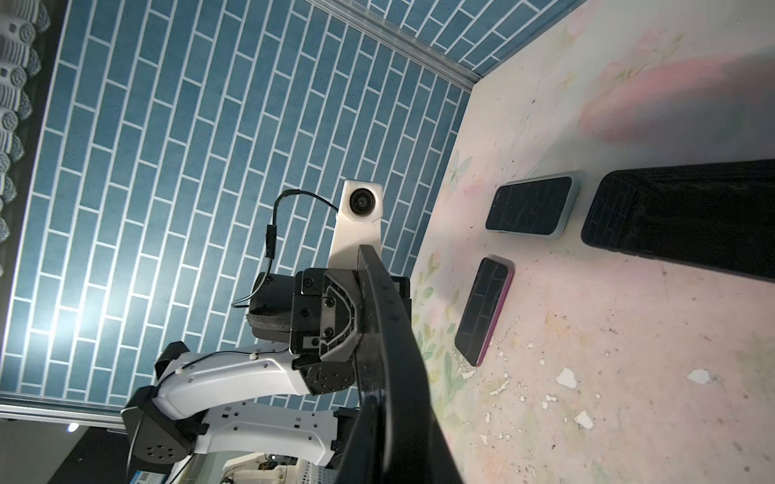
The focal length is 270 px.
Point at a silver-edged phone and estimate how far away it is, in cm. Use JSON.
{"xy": [533, 205], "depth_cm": 36.8}
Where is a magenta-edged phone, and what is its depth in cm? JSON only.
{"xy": [482, 309], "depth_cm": 40.8}
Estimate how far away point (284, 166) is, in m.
0.659
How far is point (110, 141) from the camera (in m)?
0.565
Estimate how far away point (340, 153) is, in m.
0.687
